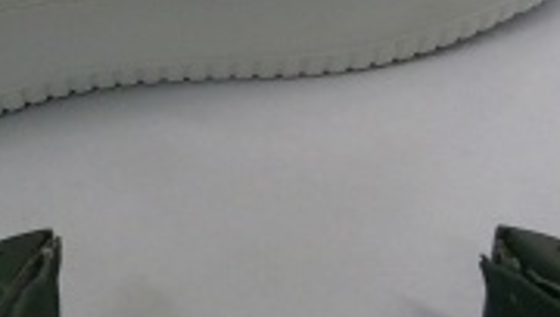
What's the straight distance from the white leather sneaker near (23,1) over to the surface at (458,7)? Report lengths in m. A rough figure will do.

Looks like 0.09 m.

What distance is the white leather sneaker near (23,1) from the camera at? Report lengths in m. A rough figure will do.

The white leather sneaker near (23,1) sits about 0.12 m away.

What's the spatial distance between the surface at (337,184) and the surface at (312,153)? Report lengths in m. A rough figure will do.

Somewhere around 0.01 m.

